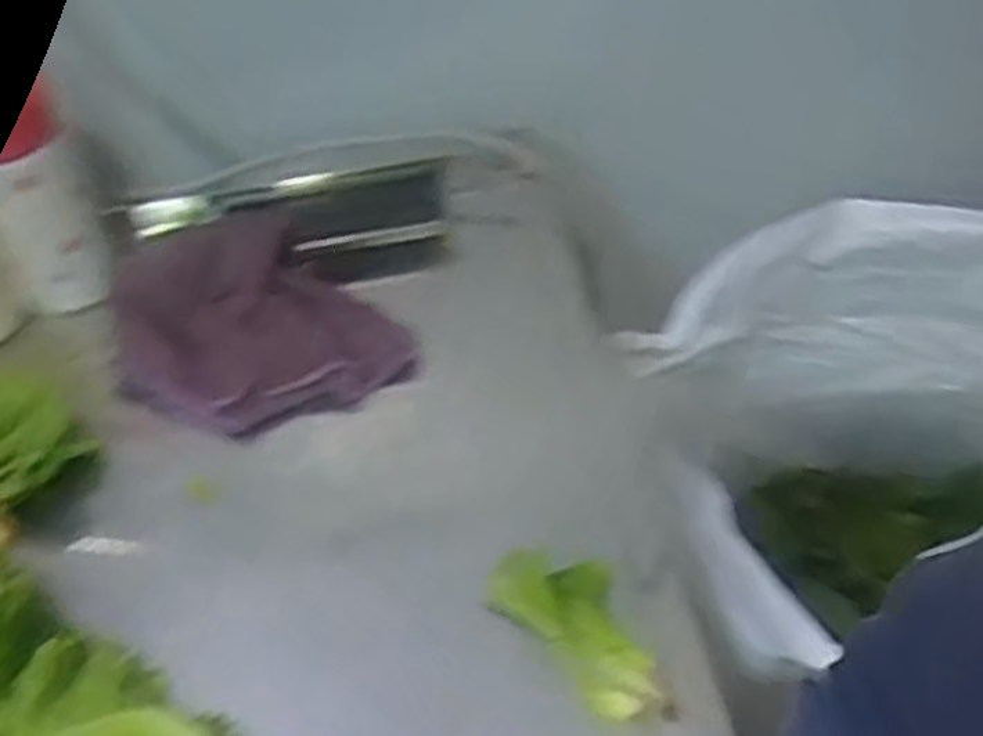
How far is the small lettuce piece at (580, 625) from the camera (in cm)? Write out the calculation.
Opposite edges: (509, 552), (673, 718)
True size ≈ 11.5 cm
Size in the image = sqrt((673 - 509)^2 + (718 - 552)^2) = 233 px
Focal length ≈ 1040 px
Depth = focal length * true size / size in the image = 1040 * 11.5 / 233 = 51.3 cm
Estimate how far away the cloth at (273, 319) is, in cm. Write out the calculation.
Opposite edges: (115, 339), (415, 339)
True size ≈ 18.3 cm
Size in the image = 415 - 115 = 300 px
Depth = focal length * true size / size in the image = 1040 * 18.3 / 300 = 63.4 cm
